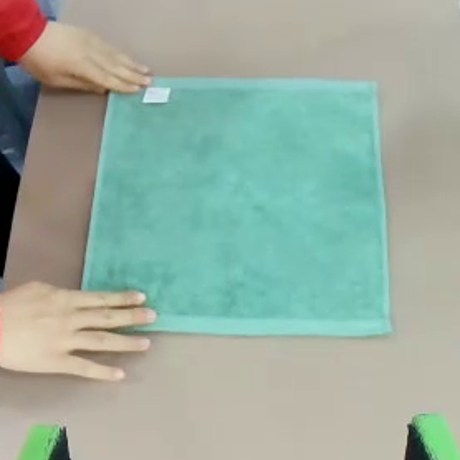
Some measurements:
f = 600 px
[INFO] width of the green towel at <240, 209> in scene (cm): 34.7
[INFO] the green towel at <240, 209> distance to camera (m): 0.697
